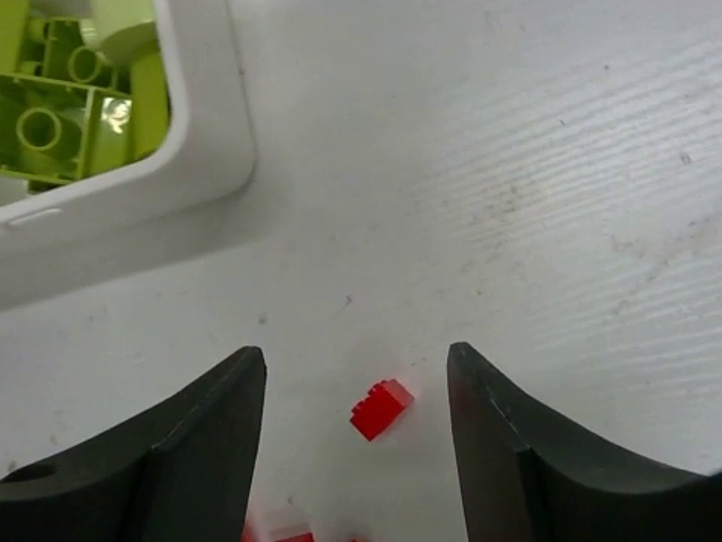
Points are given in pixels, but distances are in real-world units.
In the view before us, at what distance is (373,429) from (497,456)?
10.2cm

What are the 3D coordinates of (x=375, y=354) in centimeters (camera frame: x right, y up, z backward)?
(0.5, -2.8, -20.0)

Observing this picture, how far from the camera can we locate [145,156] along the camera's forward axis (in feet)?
0.578

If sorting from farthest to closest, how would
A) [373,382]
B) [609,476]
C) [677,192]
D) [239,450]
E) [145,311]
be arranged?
[145,311] > [373,382] > [677,192] > [239,450] > [609,476]

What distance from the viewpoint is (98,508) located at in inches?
2.40

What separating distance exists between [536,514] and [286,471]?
15.6 centimetres

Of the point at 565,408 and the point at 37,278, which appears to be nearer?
the point at 565,408

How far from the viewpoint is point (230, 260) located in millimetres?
217

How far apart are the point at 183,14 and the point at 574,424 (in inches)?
5.82

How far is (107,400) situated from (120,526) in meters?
0.182

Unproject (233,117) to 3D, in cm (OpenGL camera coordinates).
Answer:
(-4.1, 5.0, -19.5)

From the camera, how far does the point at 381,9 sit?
0.203 meters

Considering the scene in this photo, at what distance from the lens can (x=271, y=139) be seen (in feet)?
0.702

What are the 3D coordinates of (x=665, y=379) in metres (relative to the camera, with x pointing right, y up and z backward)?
(0.090, -0.032, -0.173)

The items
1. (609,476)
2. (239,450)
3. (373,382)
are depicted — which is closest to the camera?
(609,476)

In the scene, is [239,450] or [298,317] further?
[298,317]

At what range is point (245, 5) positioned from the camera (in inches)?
8.62

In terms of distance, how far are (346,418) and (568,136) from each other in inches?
4.59

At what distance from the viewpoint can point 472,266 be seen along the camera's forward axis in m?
0.191

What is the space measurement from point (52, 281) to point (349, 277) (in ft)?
0.413

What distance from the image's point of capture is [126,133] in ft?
0.618

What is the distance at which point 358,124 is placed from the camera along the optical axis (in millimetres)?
204
